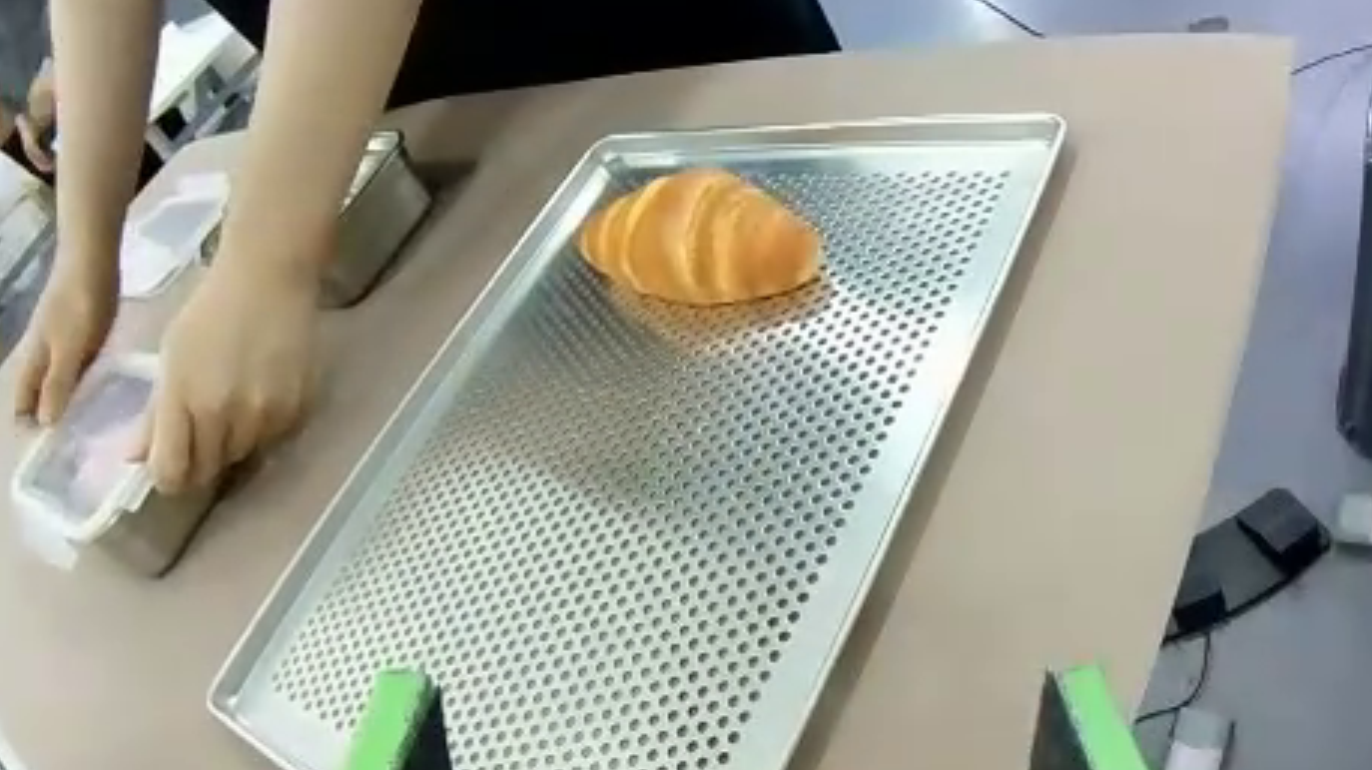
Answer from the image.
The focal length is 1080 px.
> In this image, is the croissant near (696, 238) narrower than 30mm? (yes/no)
No.
